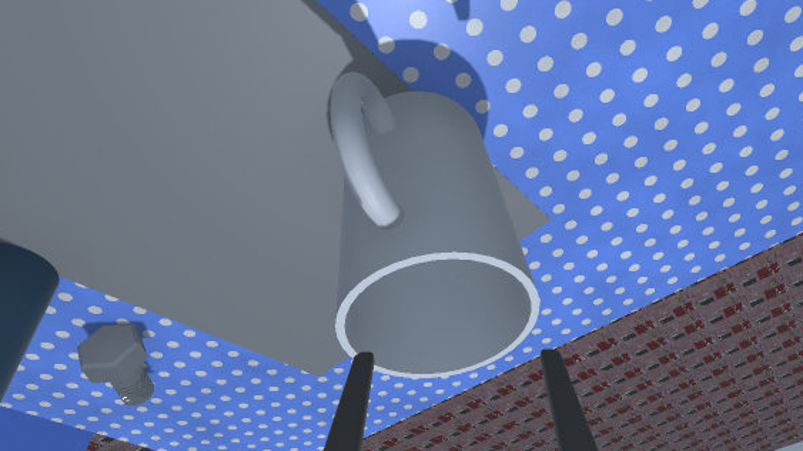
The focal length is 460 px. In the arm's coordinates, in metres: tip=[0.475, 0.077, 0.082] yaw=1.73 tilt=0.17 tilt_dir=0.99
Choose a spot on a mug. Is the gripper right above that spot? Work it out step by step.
Mug: at (427, 224)
Spot straight below the gripper: (440, 255)
Error right in the image ~ -0.003 m
Error up in the image ~ 0.001 m
Image right, in the arm's axes = (cos(yaw), sin(yaw)) = (cos(1.73), sin(1.73)) = (-0.159, 0.987)
Image up, in the arm's axes = (-sin(yaw), cos(yaw)) = (-0.987, -0.159)
Move = error right * image right + error up * image up = -0.003 * (-0.159, 0.987) + 0.001 * (-0.987, -0.159) = (-0.001, -0.003) m
New position = tip + move = (0.475, 0.077) + (-0.001, -0.003) = (0.474, 0.074) m
Distance to move = sqrt((-0.001)**2 + (-0.003)**2) = 0.003 m
Lined up (within 0.02 m)? 0.003 < 0.02, so yes
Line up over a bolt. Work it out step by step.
Bolt: at (117, 361)
Spot straight below the gripper: (440, 255)
Error right in the image ~ -0.192 m
Error up in the image ~ -0.143 m
Image right, in the arm's axes = (cos(yaw), sin(yaw)) = (cos(1.73), sin(1.73)) = (-0.159, 0.987)
Image up, in the arm's axes = (-sin(yaw), cos(yaw)) = (-0.987, -0.159)
Move = error right * image right + error up * image up = -0.192 * (-0.159, 0.987) + (-0.143) * (-0.987, -0.159) = (0.172, -0.167) m
New position = tip + move = (0.475, 0.077) + (0.172, -0.167) = (0.647, -0.090) m
Distance to move = sqrt(0.172**2 + (-0.167)**2) = 0.240 m
Lined up before moving (within 0.02 m)? 0.240 >= 0.02, so no
